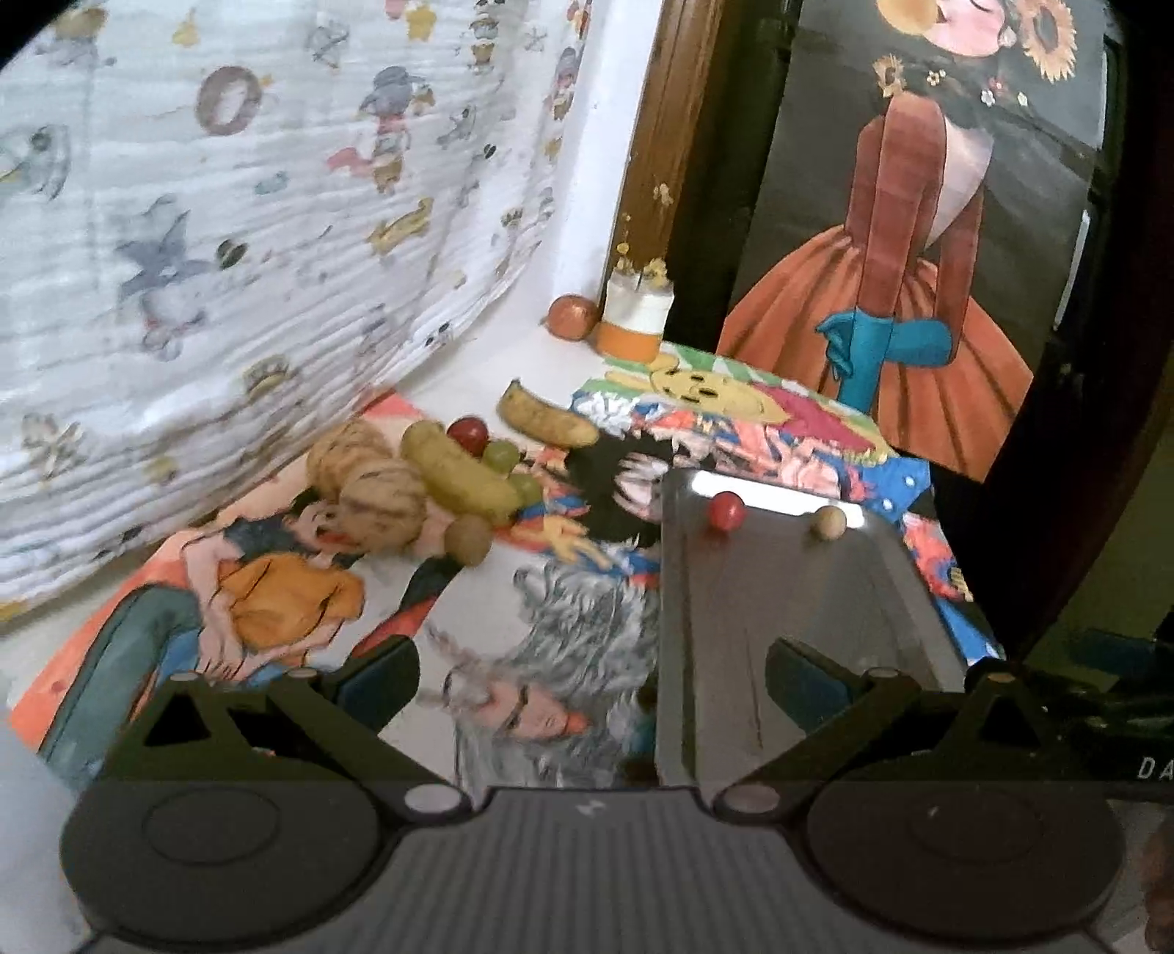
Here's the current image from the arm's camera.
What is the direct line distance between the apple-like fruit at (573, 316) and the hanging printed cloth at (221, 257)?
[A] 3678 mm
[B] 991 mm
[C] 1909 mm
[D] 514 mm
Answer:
D
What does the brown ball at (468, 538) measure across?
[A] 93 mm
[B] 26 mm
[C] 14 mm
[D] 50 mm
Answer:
B
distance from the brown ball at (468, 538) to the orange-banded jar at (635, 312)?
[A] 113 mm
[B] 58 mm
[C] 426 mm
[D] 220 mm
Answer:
C
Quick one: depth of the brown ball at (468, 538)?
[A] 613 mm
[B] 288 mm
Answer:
B
